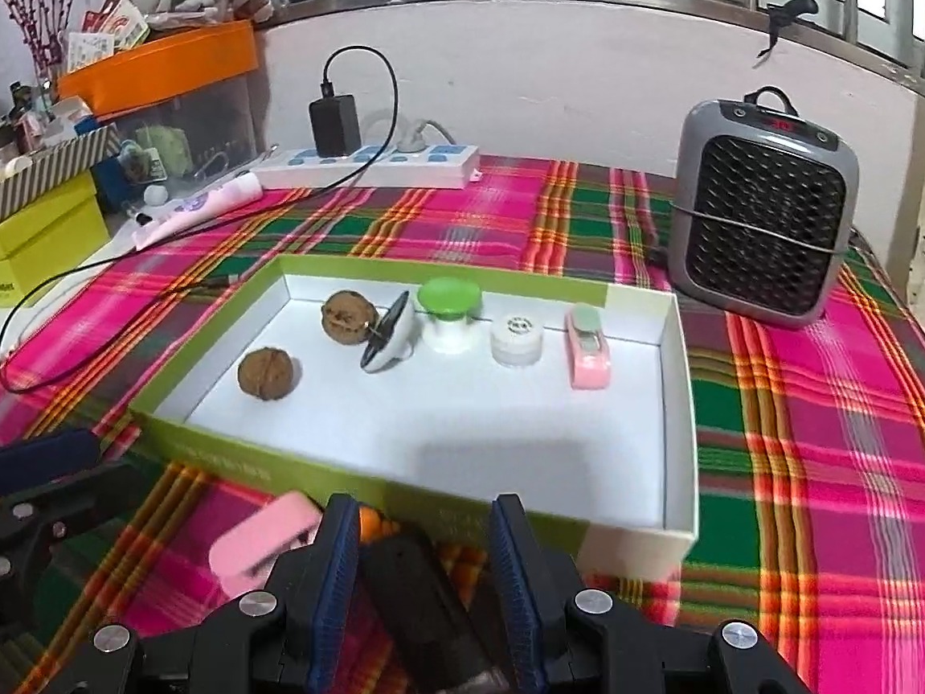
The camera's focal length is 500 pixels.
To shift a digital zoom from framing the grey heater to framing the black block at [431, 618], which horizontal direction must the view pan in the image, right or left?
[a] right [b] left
[b] left
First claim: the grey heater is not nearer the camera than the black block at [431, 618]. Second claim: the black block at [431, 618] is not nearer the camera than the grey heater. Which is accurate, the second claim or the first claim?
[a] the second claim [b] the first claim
[b] the first claim
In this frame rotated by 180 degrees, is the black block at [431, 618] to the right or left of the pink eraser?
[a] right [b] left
[b] left
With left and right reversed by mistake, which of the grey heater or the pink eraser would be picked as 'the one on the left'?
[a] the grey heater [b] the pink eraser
[a] the grey heater
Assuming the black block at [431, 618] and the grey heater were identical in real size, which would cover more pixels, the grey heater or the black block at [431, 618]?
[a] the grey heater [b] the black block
[b] the black block
